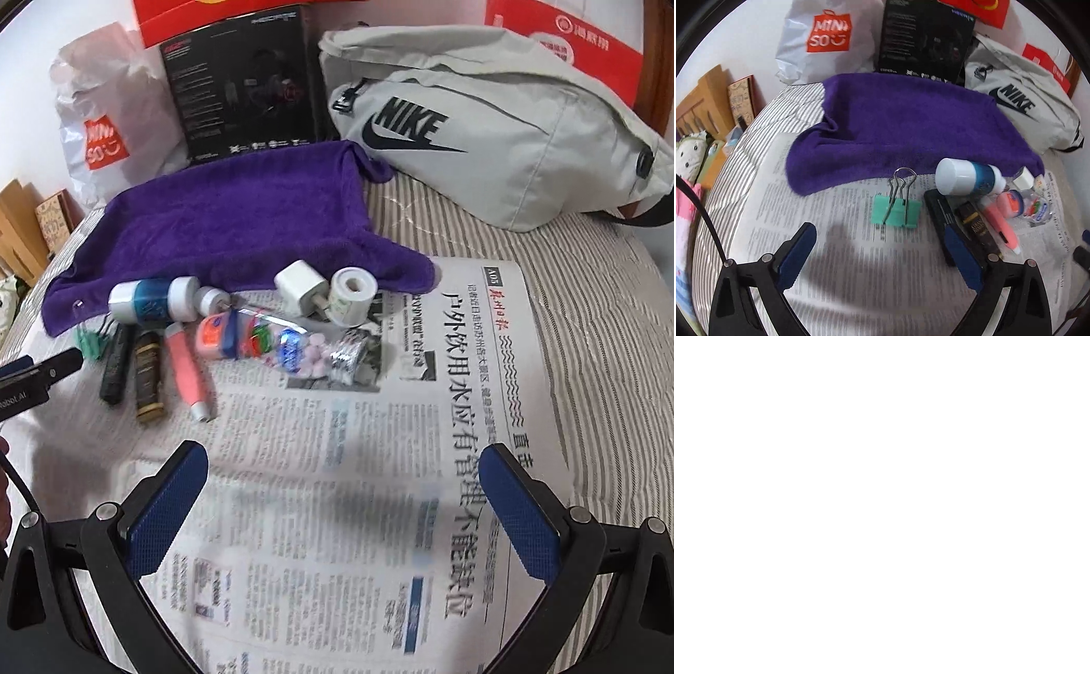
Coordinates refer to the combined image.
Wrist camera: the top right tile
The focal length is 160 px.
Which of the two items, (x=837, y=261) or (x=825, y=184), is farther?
(x=825, y=184)

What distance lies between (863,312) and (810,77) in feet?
1.318

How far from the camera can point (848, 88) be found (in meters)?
0.239

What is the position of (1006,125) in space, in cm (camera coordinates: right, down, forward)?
(25.0, -10.6, 22.8)

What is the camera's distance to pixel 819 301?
0.298 ft

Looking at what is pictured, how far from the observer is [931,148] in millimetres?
149

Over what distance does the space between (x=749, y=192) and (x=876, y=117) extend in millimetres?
199

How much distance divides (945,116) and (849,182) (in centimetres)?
19.9

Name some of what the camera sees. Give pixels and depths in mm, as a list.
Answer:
- newspaper [842, 261]: 116 mm
- green binder clip [895, 211]: 134 mm

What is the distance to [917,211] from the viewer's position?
0.134 meters

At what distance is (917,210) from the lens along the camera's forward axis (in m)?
0.134

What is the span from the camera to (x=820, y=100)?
25.3cm

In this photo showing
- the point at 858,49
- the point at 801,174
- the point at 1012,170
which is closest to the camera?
the point at 801,174

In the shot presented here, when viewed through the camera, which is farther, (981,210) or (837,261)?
(981,210)

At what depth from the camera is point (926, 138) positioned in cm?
20.3

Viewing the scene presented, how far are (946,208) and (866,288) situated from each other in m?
0.102

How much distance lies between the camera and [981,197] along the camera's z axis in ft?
0.495

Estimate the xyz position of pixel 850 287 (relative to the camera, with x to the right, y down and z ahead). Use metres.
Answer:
(-0.024, 0.085, 0.103)
